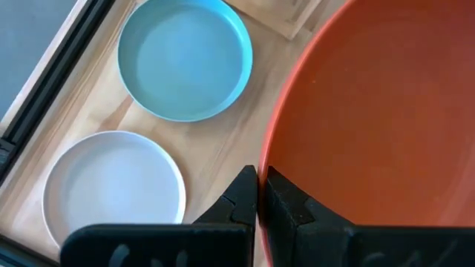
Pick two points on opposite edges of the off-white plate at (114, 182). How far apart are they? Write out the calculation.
Physical size ≈ 18.7 cm
Edges: (44, 195), (178, 170)
Apparent size = √((178 − 44)² + (195 − 170)²) = 136 px
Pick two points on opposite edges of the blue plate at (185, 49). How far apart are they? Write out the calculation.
Physical size ≈ 18.6 cm
Edges: (118, 60), (251, 60)
Apparent size = 251 − 118 = 133 px
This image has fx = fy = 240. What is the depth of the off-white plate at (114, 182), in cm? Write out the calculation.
Depth = focal length × physical size ÷ apparent size = 240 × 18.7 ÷ 136 = 33.0 cm
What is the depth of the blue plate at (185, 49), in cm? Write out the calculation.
Depth = focal length × physical size ÷ apparent size = 240 × 18.6 ÷ 133 = 33.6 cm
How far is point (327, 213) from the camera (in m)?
0.065
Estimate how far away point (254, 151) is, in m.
0.356
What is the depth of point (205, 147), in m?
0.351
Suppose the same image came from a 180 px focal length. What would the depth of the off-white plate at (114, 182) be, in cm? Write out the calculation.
Depth = focal length × physical size ÷ apparent size = 180 × 18.7 ÷ 136 = 24.8 cm
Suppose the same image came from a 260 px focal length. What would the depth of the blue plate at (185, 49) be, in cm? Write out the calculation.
Depth = focal length × physical size ÷ apparent size = 260 × 18.6 ÷ 133 = 36.4 cm
